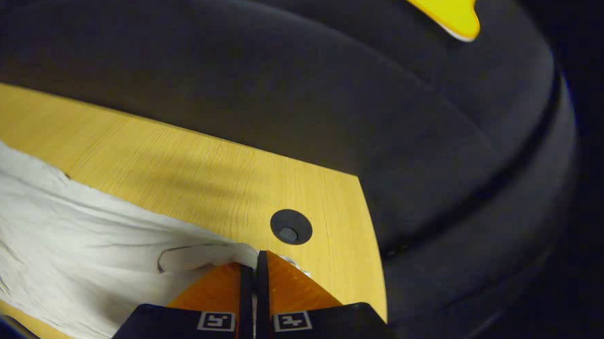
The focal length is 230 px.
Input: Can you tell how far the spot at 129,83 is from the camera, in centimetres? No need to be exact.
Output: From where the picture was taken, the spot at 129,83 is about 21cm away.
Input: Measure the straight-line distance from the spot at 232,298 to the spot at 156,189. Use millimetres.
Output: Straight-line distance, the spot at 232,298 to the spot at 156,189: 178mm.
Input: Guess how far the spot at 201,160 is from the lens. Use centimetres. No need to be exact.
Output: The estimated depth of the spot at 201,160 from the camera is 26cm.
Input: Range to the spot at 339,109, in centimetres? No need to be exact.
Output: The spot at 339,109 sits 26cm from the camera.
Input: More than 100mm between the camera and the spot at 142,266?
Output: Yes
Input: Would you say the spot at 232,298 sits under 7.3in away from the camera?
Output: Yes
